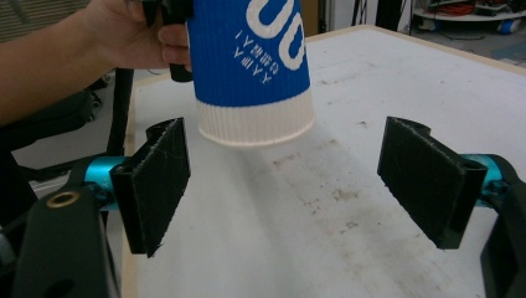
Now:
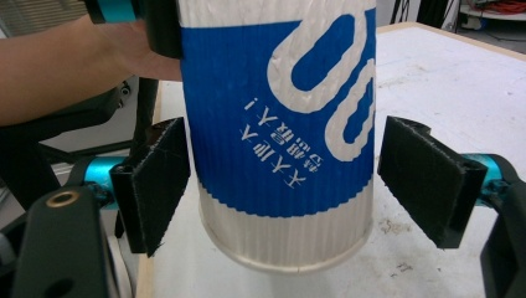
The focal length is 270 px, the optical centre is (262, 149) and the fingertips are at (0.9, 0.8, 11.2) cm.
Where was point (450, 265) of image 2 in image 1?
[387, 219]
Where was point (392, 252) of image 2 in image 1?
[342, 214]
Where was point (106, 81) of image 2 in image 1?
[87, 76]
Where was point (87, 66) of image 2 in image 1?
[70, 62]
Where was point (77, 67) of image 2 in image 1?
[60, 64]
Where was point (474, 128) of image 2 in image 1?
[412, 112]
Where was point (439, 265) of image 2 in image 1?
[379, 220]
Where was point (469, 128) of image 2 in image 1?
[408, 112]
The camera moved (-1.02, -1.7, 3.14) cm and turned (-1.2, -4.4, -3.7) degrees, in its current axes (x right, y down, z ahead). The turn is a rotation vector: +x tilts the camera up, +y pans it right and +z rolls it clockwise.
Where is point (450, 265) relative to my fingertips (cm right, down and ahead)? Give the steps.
Match in image 1: (387, 219)
Lens distortion: small
Corrected for the turn = (387, 219) rotated by (1.2, 4.4, 3.7) degrees = (407, 224)
Shift in x = 407 − 450 = -43 px
Pixels from centre = 407 − 262 = 145 px
Depth = (focal length × move right − pixels from centre × move ahead) / shift = (270 × (-1.02) − 145 × 3.14) / (-43) = (-275.4 − 455.3) / (-43) = -730.7 / (-43) = 17.0 cm
Right of the camera ≈ 12.0 cm
Down from the camera ≈ 7.4 cm
Offset = (right, down, depth) − fingertips = (12.0, 7.4, 17.0) − (0.9, 0.8, 11.2) = (11.1, 6.6, 5.8) cm
Would the fingertips close on that exact spot? no
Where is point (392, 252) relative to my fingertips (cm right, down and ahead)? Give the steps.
Match in image 1: (342, 214)
Lens distortion: small
Corrected for the turn = (342, 214) rotated by (1.2, 4.4, 3.7) degrees = (360, 215)
Shift in y = 215 − 252 = -37 px
Pixels from centre = 215 − 149 = 66 px
Depth = (focal length × move down − pixels from centre × move ahead) / shift = (270 × (-1.7) − 66 × 3.14) / (-37) = (-459 − 207.24) / (-37) = -666.24 / (-37) = 18.0 cm
Right of the camera = (x − centre x) × depth / focal length = (392 − 262) × 18.0 / 270 = 8.7 cm
Down from the camera = (y − centre y) × depth / focal length = (252 − 149) × 18.0 / 270 = 6.9 cm
Offset = (right, down, depth) − fingertips = (8.7, 6.9, 18.0) − (0.9, 0.8, 11.2) = (7.8, 6.1, 6.8) cm
Would the fingertips close on that exact spot? no
